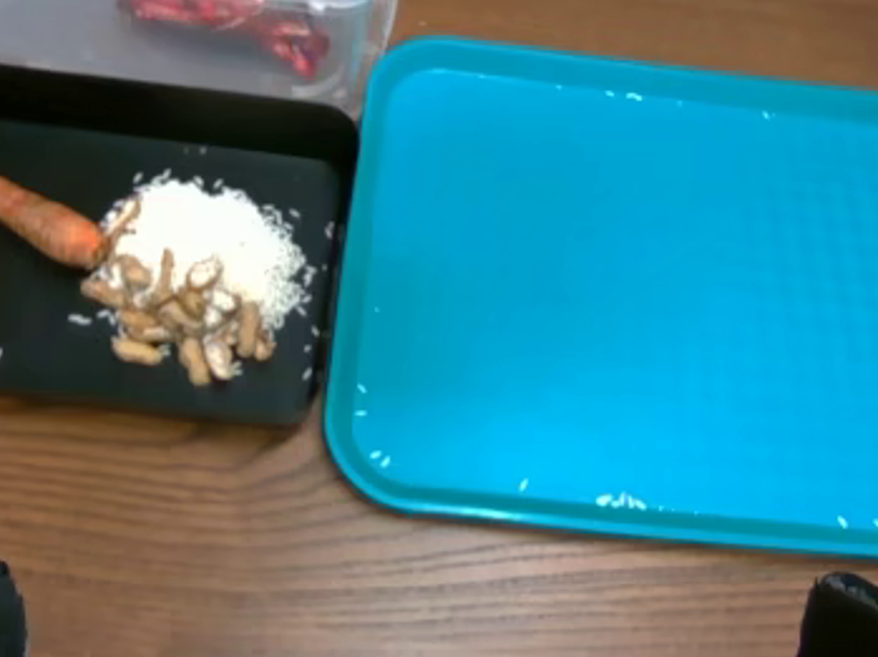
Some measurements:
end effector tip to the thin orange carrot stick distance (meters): 0.384
